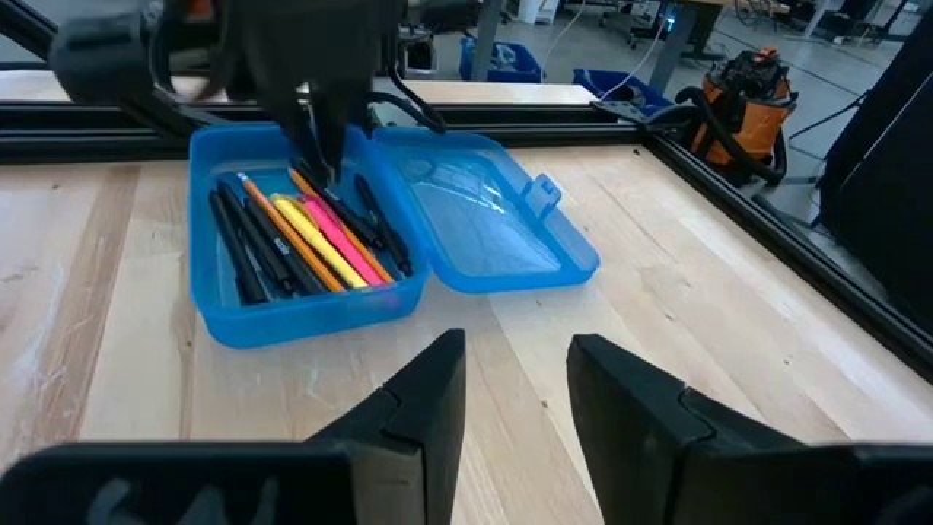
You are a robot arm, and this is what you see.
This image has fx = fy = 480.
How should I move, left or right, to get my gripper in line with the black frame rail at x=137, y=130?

Left

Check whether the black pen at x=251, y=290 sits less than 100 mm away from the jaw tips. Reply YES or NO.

NO

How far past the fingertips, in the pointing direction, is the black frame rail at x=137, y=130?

314 mm

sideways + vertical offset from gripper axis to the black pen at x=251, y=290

Left 149 mm, down 65 mm

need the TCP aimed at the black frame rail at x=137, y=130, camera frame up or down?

Up

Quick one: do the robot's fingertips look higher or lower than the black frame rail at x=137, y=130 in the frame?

Lower

